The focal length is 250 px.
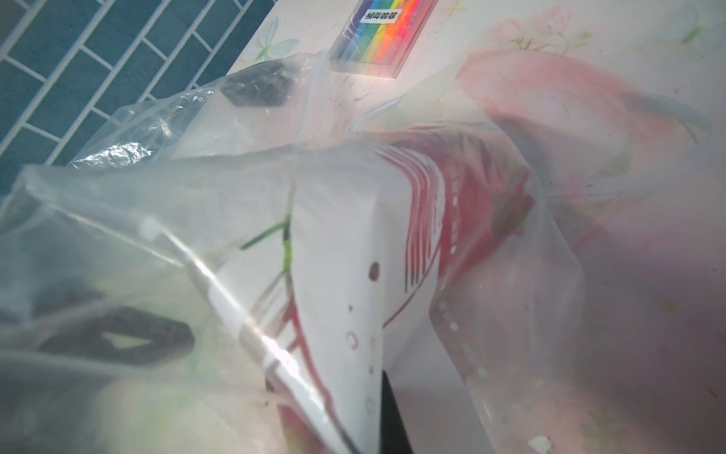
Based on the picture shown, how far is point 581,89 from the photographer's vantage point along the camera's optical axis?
206mm

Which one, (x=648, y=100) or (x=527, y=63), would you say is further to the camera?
(x=527, y=63)

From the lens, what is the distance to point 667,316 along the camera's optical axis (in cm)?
15.0

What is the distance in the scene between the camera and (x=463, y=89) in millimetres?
248

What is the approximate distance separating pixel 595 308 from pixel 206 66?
638mm

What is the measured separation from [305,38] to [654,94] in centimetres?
39.5

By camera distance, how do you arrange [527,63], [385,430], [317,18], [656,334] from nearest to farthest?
[385,430] → [656,334] → [527,63] → [317,18]

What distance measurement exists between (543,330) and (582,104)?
168 millimetres

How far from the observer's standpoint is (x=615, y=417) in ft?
0.479

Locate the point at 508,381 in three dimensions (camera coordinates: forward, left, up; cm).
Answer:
(17.0, -9.4, -9.1)

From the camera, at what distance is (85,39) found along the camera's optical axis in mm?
362

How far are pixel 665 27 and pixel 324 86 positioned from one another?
1.023 ft

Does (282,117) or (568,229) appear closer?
(568,229)

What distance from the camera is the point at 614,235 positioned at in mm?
171

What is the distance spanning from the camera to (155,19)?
15.76 inches

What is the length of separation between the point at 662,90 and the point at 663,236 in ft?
0.344

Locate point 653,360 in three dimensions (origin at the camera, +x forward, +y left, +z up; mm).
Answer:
(147, -166, -68)

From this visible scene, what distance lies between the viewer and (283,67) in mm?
362

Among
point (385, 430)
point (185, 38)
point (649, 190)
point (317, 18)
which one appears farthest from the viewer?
point (185, 38)

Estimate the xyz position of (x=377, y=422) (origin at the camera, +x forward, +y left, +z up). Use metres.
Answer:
(0.064, -0.003, -0.044)

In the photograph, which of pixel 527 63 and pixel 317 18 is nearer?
pixel 527 63

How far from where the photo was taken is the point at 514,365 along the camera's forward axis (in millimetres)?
171

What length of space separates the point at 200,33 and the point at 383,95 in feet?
1.303
